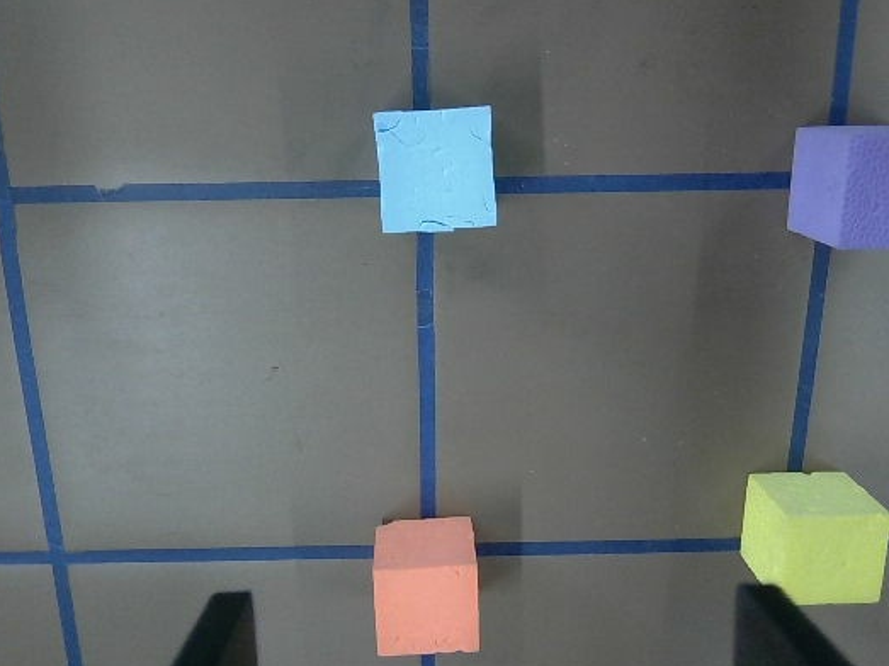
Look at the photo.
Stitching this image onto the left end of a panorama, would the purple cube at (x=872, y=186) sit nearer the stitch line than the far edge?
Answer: Yes.
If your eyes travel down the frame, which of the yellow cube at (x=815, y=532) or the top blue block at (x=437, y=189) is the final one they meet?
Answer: The yellow cube.
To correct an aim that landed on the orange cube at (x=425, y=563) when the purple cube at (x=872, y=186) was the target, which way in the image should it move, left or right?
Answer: Right.
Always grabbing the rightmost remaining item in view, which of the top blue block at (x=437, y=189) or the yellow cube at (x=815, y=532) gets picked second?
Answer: The top blue block.
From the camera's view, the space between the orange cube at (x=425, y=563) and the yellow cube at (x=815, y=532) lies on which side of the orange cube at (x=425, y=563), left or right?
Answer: Right.
